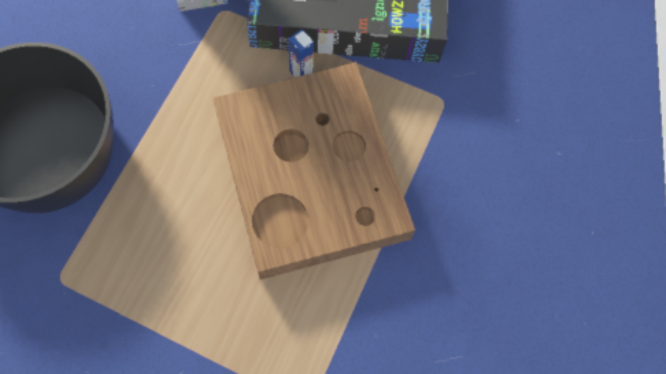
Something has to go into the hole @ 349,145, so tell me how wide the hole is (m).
0.033 metres
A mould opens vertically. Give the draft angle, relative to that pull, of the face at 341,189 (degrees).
90 degrees
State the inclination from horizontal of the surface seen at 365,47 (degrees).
90 degrees
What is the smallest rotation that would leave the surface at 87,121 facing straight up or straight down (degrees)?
0 degrees
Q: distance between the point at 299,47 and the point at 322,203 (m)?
0.158 metres
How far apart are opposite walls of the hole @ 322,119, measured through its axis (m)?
0.014 metres
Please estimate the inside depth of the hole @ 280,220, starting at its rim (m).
0.009 metres
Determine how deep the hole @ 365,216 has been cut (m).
0.009 metres
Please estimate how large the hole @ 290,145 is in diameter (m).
0.036 metres
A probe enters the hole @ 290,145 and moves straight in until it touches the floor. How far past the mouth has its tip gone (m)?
0.014 metres
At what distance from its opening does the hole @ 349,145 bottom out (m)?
0.006 metres
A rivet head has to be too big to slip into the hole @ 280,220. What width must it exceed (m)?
0.055 metres
